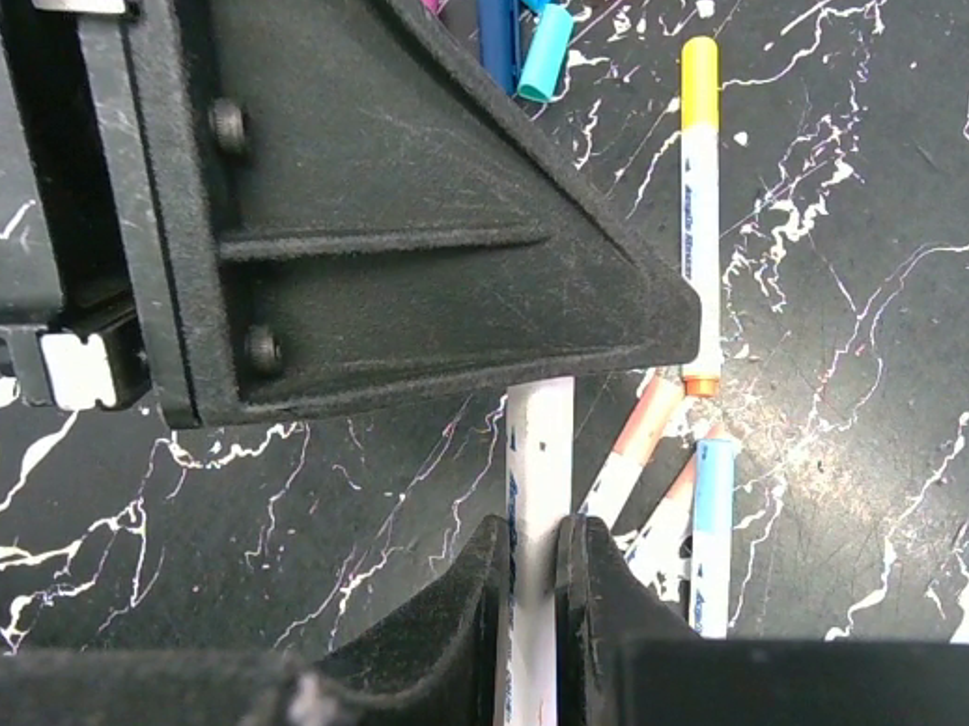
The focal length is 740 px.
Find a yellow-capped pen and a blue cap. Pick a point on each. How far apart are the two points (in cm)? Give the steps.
Yellow-capped pen: at (699, 56), depth ≈ 24.9 cm
Blue cap: at (549, 45), depth ≈ 25.3 cm
Offset across the image ≈ 5.2 cm
Depth offset = 25.3 - 24.9 = 0.4 cm
Straight-line distance = √(offset across the image² + depth offset²) = √(5.2² + 0.4²) = 5.2 cm
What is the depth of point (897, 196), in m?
0.253
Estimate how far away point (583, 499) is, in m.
0.263
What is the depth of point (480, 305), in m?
0.122
